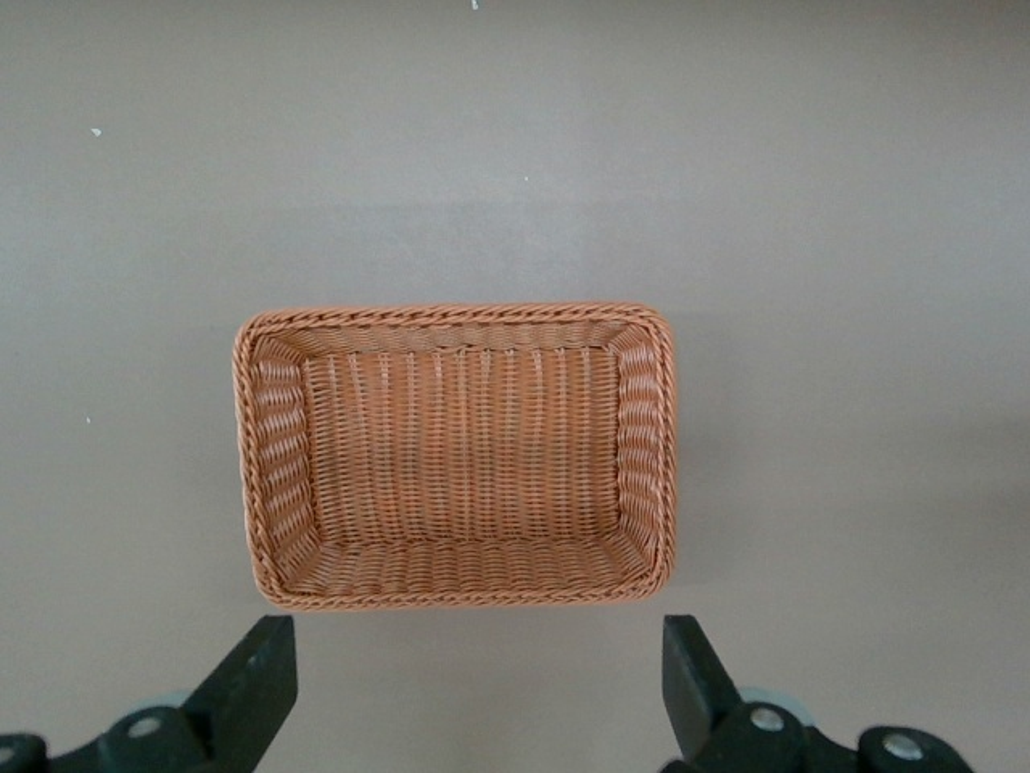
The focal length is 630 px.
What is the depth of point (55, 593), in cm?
55.7
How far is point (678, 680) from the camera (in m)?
0.133
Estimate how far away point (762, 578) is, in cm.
57.6
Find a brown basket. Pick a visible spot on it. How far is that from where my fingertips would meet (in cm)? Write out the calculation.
Where the fingertips would meet: at (480, 629), depth ≈ 16.4 cm
Brown basket: at (441, 454), depth ≈ 54.9 cm
Ahead = object depth - fingertip depth = 54.9 - 16.4 = 38.5 cm
Right of the fingertips ≈ -5.8 cm
Down from the fingertips ≈ -0.8 cm
Distance = √(ahead² + right² + down²) = √(38.5² + (-5.8)² + (-0.8)²) = 38.9 cm
